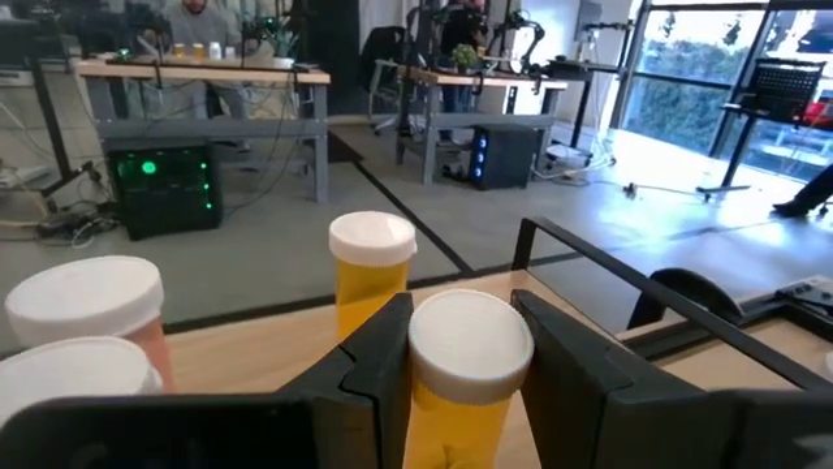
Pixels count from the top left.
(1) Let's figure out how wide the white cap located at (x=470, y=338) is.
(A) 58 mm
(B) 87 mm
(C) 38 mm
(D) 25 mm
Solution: (D)
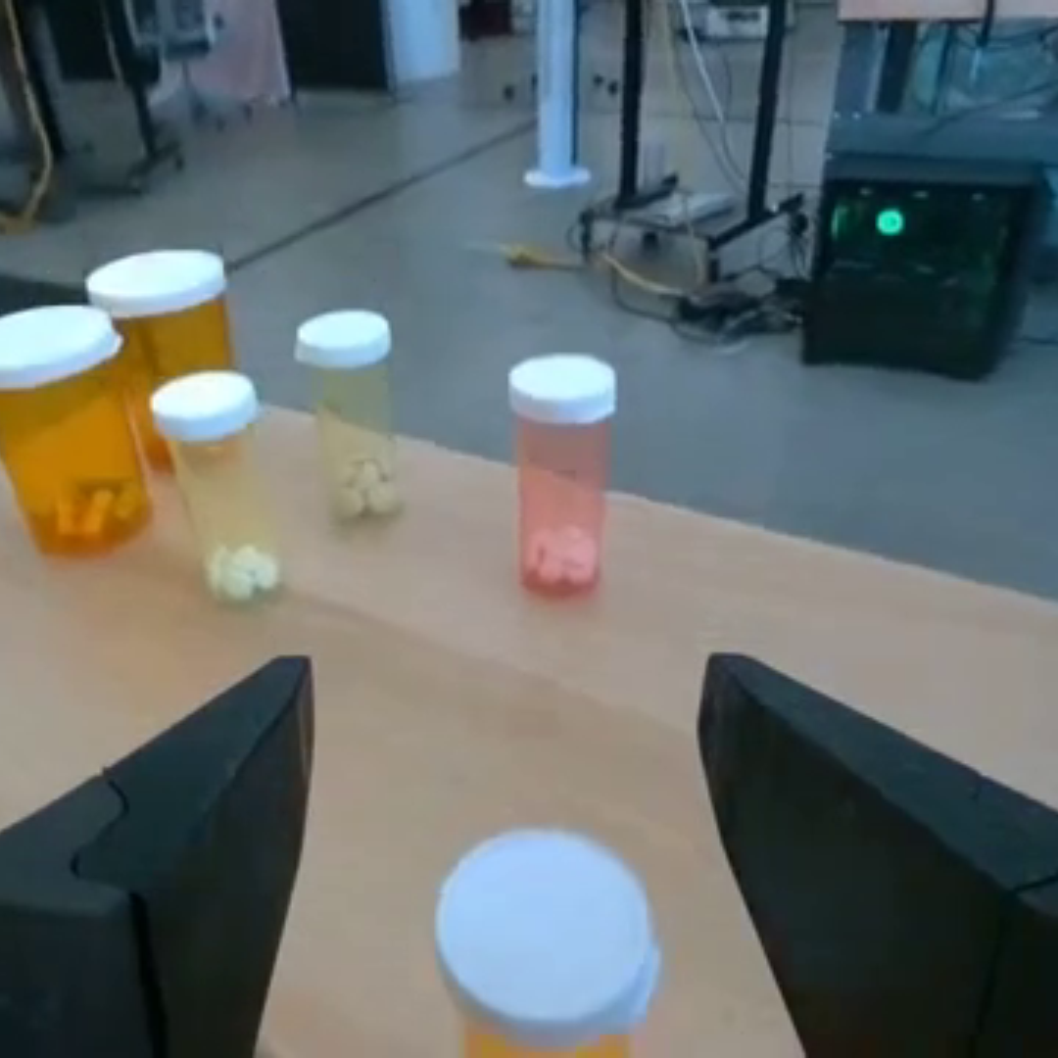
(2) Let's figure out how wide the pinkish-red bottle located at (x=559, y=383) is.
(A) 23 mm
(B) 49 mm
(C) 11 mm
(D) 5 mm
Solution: (A)
